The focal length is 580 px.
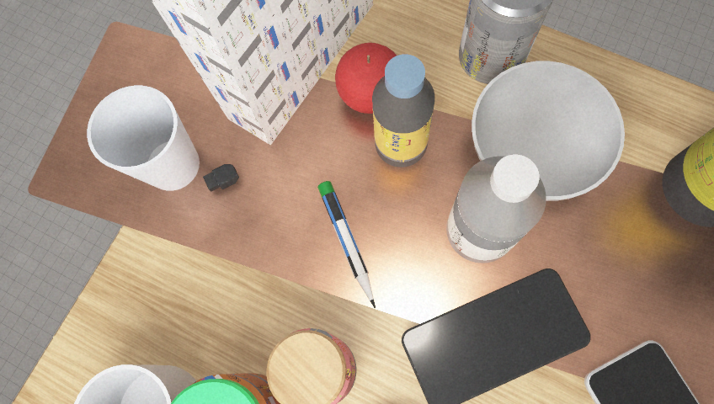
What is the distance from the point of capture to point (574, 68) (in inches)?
20.61

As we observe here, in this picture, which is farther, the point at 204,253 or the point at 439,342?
the point at 204,253

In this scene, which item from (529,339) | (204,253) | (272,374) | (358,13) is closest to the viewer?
(272,374)

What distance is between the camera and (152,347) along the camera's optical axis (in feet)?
1.704

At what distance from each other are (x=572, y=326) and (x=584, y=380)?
1.81 inches

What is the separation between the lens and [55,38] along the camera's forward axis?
169.4cm

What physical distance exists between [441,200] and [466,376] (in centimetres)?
15.9

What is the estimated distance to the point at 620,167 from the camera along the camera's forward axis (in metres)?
0.541

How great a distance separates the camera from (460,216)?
446 mm

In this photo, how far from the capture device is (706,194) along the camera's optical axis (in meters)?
0.476

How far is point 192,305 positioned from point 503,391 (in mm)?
286

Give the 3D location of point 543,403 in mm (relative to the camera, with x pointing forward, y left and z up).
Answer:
(489, -158, -171)

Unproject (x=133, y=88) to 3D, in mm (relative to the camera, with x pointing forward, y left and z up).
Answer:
(487, 189, 96)

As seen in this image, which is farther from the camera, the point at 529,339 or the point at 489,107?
the point at 489,107

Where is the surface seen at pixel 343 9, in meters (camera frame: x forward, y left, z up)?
(0.542, 0.013, 0.181)

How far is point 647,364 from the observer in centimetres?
48.5

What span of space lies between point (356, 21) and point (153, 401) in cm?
40.8

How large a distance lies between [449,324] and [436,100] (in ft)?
0.715

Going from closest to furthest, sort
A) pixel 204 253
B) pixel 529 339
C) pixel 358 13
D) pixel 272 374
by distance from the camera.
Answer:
pixel 272 374 < pixel 529 339 < pixel 204 253 < pixel 358 13

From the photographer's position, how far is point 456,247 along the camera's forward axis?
512 mm

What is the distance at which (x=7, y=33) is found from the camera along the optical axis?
1.707m

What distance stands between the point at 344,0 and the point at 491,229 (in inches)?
10.26
